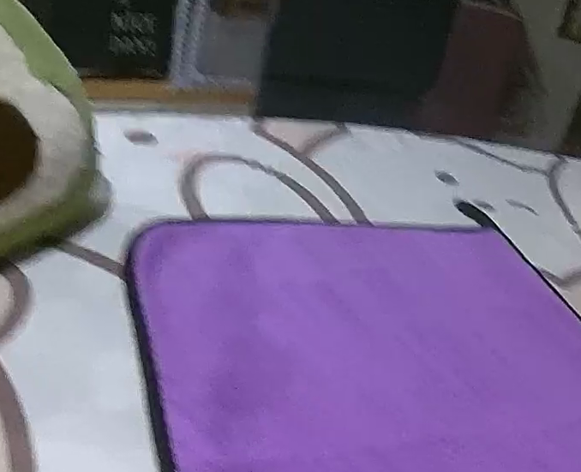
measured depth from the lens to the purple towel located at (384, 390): 30.4 centimeters
